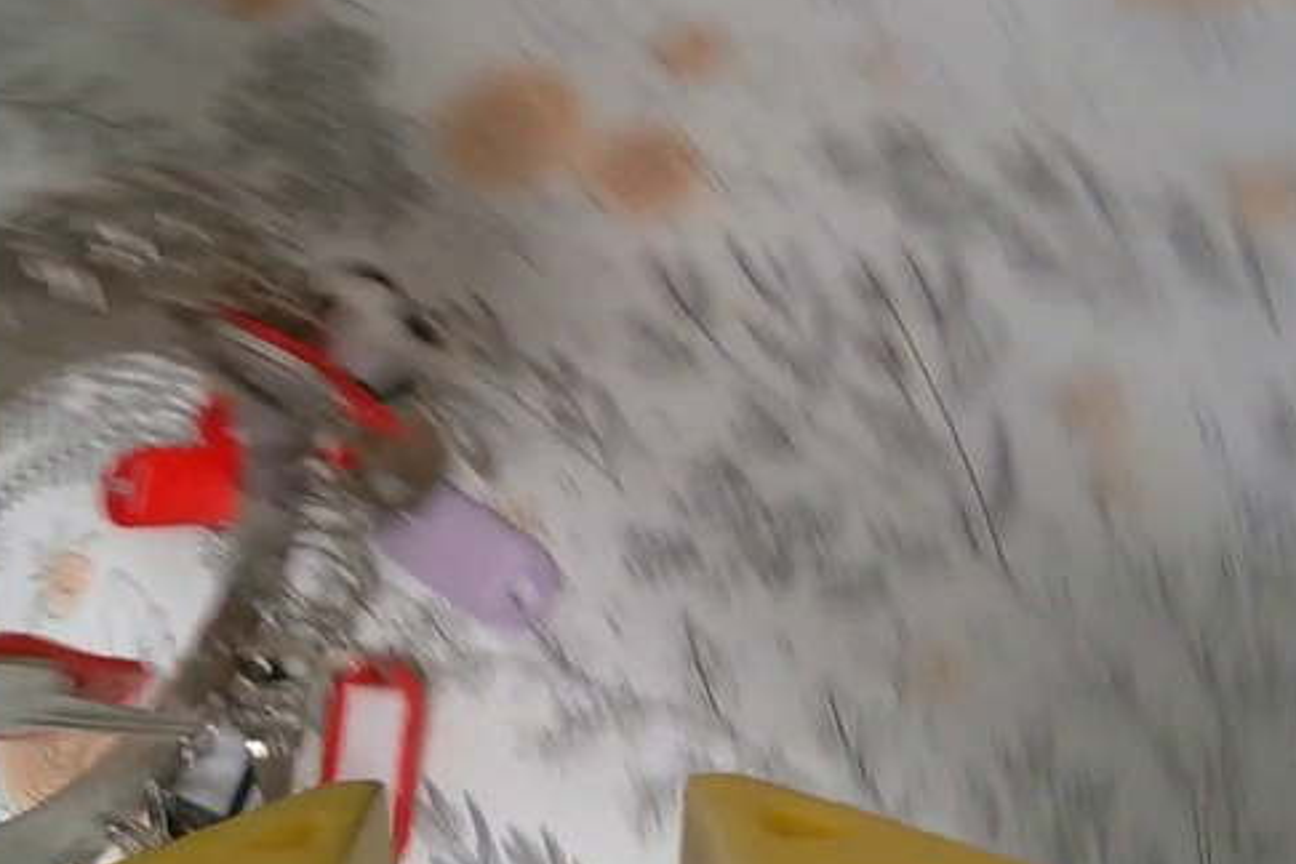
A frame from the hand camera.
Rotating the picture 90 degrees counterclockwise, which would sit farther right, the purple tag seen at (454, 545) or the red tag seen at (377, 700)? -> the red tag
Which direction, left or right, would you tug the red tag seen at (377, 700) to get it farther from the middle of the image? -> left
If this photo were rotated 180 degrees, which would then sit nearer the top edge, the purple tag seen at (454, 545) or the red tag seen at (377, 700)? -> the red tag
